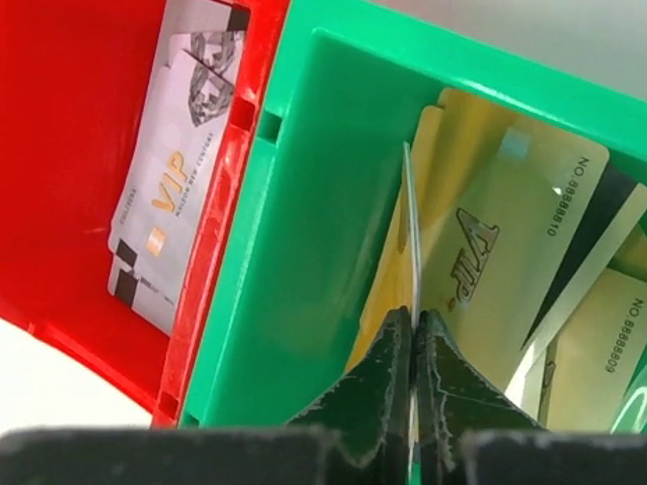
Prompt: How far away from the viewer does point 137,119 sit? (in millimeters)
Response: 265 mm

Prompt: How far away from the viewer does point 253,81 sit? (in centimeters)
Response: 15.3 cm

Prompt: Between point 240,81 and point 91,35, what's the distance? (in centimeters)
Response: 10.7 cm

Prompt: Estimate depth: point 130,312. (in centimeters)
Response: 28.1 cm

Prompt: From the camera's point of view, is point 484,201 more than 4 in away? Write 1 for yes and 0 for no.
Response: 1

